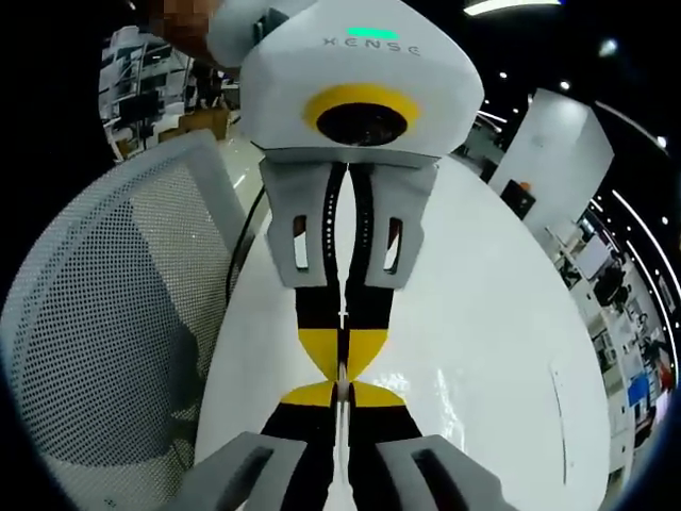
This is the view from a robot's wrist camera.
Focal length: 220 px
depth from camera for the white table near x=488, y=309
[a] 1.011 m
[b] 0.343 m
[c] 0.200 m
[d] 0.589 m
Answer: b
How far is it from the bag near x=426, y=390 over to the white table near x=488, y=309?
[a] 0.415 m
[b] 0.227 m
[c] 0.124 m
Answer: b
I'd like the distance from the camera to the spot at x=237, y=155.
[a] 1.119 m
[b] 2.260 m
Answer: b
